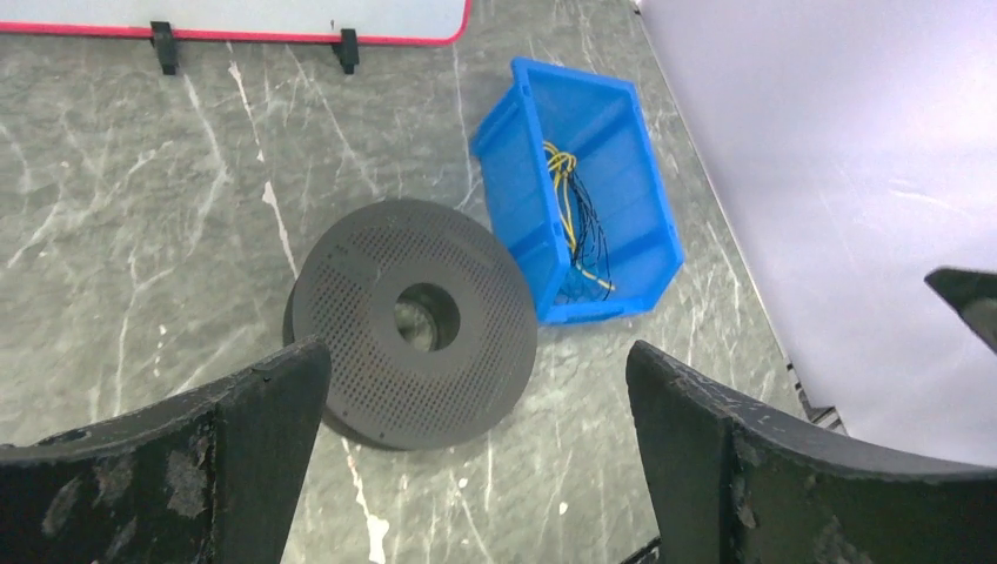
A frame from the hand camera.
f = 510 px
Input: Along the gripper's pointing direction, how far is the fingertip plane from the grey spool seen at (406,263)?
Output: Estimated 18.4 cm.
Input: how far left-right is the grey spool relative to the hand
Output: From here, 6.7 cm left.
